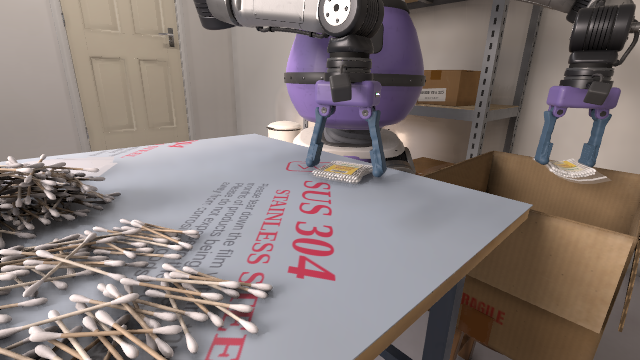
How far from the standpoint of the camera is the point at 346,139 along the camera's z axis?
104.2 centimetres

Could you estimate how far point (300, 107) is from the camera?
904 mm

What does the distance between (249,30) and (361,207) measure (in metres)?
2.872

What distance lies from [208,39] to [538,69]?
8.709 ft

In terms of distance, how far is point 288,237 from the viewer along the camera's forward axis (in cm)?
28.9

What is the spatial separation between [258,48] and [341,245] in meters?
2.807

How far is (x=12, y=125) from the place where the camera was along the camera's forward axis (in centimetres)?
214.7

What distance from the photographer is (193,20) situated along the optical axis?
2.765 metres

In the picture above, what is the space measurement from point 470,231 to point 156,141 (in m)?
2.999

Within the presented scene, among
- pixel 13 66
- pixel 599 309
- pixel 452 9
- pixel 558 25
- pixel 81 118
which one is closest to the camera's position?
pixel 599 309

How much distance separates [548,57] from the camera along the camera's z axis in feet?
4.179

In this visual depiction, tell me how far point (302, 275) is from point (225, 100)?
3182 millimetres

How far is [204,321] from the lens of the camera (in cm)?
18.8

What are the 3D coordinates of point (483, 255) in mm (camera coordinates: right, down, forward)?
(154, 71, 293)

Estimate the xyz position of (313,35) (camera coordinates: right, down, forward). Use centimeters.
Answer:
(-1.0, -22.0, 47.3)

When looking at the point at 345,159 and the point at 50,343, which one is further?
the point at 345,159

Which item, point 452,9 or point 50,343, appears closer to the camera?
point 50,343

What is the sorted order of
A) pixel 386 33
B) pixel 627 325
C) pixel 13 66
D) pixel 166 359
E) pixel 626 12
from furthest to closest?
pixel 13 66, pixel 627 325, pixel 386 33, pixel 626 12, pixel 166 359

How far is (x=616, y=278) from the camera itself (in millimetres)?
356

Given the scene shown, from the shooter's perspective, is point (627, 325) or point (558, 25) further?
point (558, 25)

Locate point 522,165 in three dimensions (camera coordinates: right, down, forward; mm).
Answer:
(478, -34, 734)

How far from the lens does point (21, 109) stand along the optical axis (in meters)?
2.158

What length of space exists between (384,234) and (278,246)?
0.102 metres
